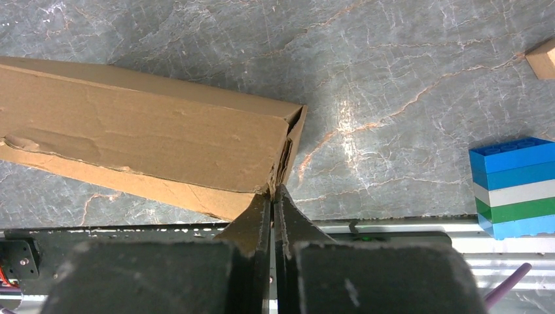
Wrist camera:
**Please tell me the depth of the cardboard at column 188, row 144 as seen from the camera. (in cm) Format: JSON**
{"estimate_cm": 15.6}

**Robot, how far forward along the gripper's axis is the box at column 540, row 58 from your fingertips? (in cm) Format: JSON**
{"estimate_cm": 16.7}

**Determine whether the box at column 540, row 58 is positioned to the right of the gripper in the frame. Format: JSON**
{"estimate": true}

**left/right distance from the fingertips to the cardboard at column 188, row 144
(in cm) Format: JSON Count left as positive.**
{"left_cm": 4.7}

